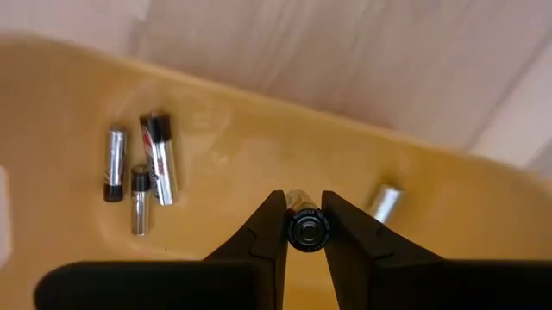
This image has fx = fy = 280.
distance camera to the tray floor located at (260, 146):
16.3 cm.
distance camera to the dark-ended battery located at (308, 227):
8.6 cm.
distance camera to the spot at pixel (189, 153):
16.2 cm.
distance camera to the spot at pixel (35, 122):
14.9 cm.
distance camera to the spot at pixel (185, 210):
17.6 cm.
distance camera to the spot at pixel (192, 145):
16.0 cm.
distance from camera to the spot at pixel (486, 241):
20.3 cm.
